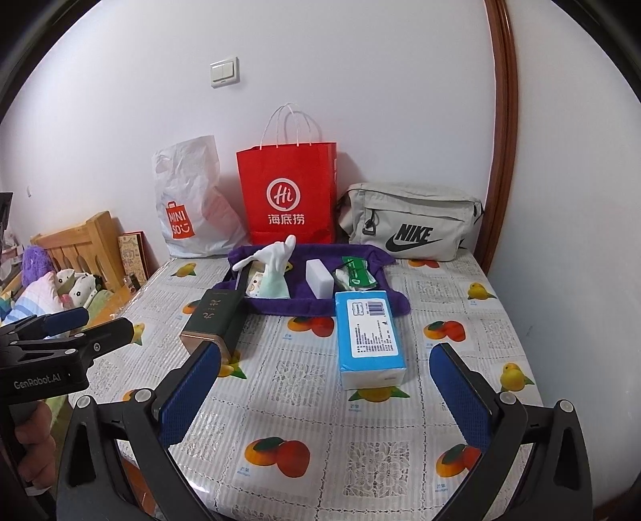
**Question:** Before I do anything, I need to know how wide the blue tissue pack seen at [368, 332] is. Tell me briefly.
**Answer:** Best guess: 8.8 cm.

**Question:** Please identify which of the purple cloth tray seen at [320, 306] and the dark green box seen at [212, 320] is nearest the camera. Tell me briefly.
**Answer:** the dark green box

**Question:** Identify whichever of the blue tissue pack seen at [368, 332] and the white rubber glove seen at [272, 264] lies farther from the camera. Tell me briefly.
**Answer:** I'd go with the white rubber glove.

